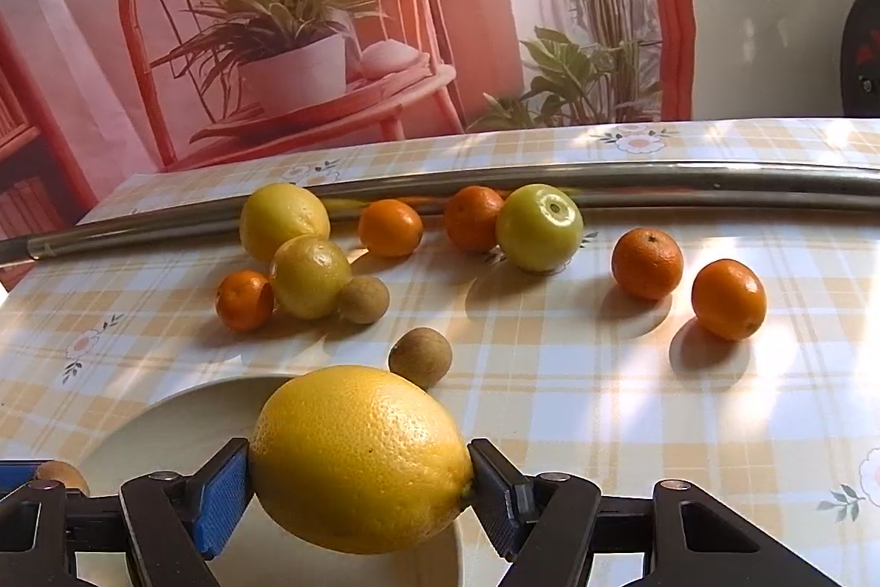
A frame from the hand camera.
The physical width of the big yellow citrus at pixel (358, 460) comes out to 2.0 inches.
